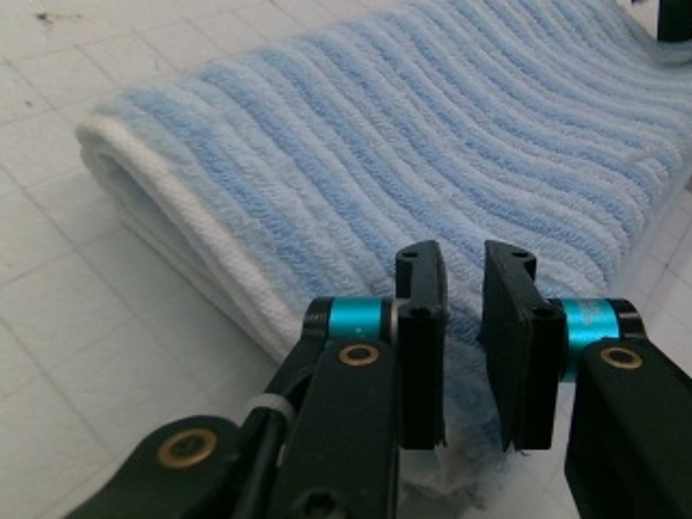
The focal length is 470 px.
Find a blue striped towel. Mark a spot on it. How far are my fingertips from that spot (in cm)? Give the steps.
Where the fingertips would meet: at (458, 285), depth ≈ 11.2 cm
Blue striped towel: at (461, 124), depth ≈ 16.2 cm
Ahead = object depth - fingertip depth = 16.2 - 11.2 = 5.0 cm
Right of the fingertips ≈ 0.6 cm
Down from the fingertips ≈ -5.3 cm
Straight-line distance = sqrt(ahead^2 + right^2 + down^2) = sqrt(5.0^2 + 0.6^2 + (-5.3)^2) = 7.3 cm
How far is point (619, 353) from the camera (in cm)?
6.9
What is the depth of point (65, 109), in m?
0.134
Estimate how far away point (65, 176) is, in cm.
12.2
